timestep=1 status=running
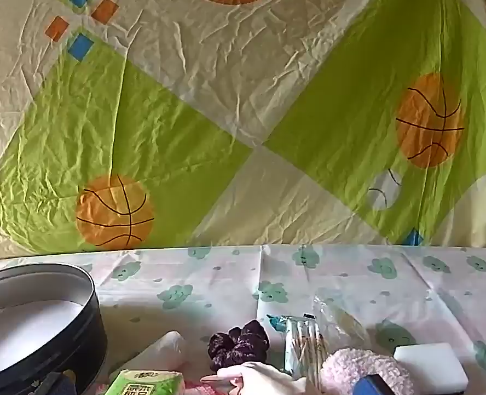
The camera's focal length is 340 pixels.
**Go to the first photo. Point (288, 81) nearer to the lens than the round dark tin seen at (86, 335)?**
nope

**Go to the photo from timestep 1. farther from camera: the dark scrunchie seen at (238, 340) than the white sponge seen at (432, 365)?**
yep

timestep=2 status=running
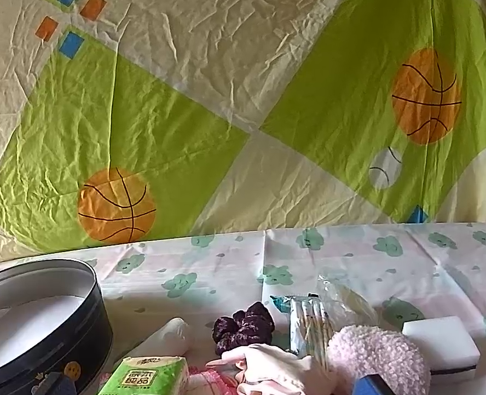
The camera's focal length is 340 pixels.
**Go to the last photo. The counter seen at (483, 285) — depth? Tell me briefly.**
About 12.7 inches.

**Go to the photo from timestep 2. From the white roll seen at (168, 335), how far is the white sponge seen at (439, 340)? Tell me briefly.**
It's about 9.1 inches.

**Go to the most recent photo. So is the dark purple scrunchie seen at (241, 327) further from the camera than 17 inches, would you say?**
nope

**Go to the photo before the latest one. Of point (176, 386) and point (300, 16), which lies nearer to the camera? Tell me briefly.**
It's point (176, 386).

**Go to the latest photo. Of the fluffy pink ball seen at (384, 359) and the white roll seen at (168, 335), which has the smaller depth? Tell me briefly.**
I'd say the fluffy pink ball.

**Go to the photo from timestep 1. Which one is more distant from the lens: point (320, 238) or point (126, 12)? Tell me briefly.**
Point (320, 238) lies farther out.

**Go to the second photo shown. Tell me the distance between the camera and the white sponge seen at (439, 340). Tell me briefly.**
Around 8.5 inches.

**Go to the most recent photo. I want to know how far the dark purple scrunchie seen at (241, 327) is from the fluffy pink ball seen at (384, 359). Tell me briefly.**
My estimate is 5.1 inches.

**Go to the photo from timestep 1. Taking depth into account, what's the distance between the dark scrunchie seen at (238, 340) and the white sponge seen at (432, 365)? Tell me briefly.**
My estimate is 6.8 inches.

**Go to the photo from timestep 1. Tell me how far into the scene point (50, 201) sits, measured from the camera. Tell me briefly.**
About 21.1 inches.

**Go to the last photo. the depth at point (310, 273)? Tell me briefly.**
That's 16.0 inches.

